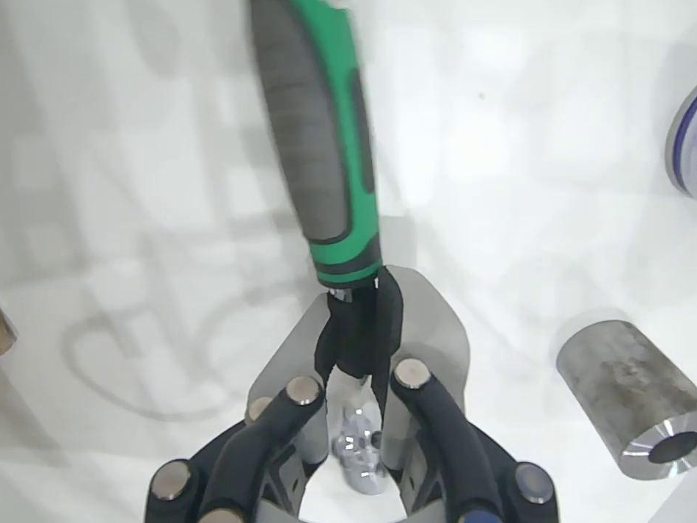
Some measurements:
Q: Tell me if the short steel cylinder is wider than 0.9 inches. True or false?
A: True
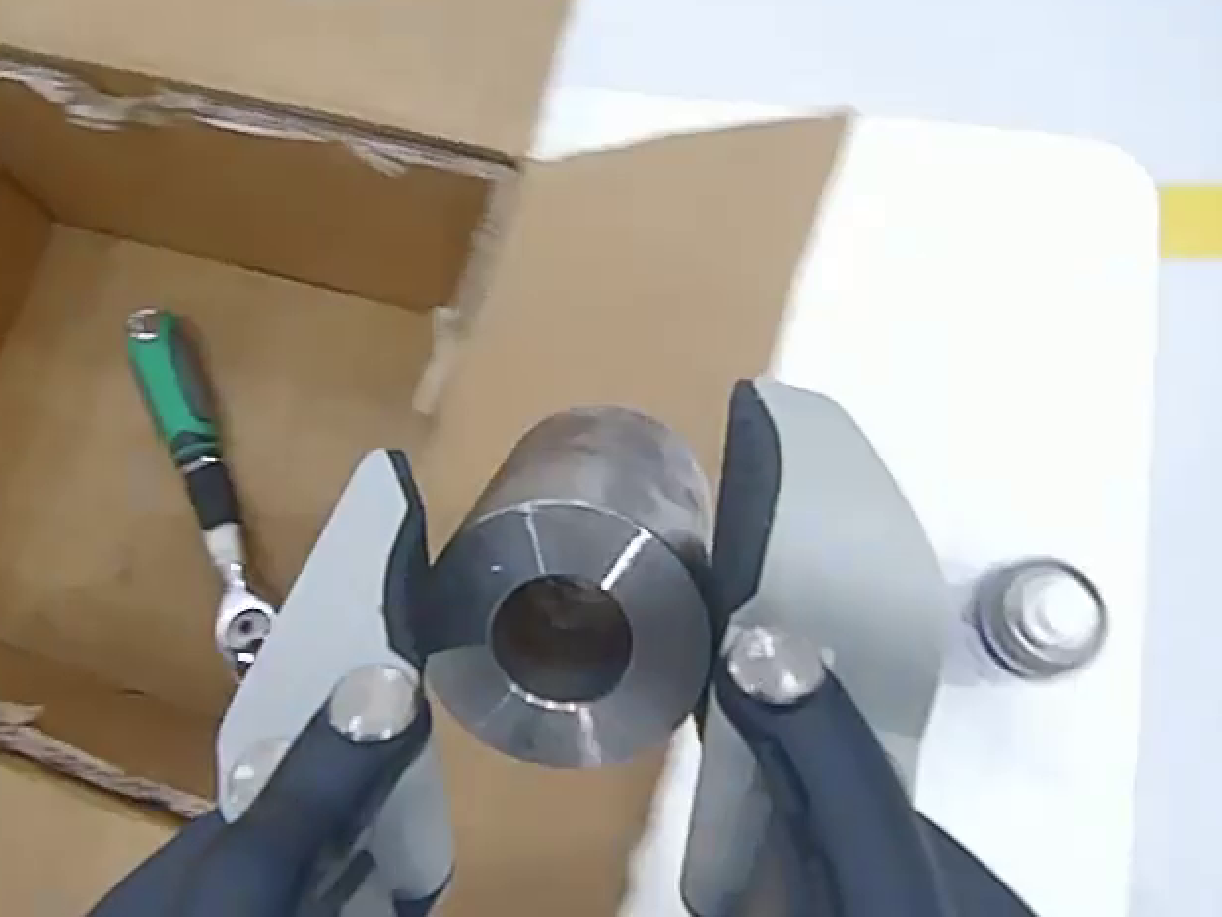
Q: Tell me if the small metal cylinder is wider than 3 inches. True or false?
A: False
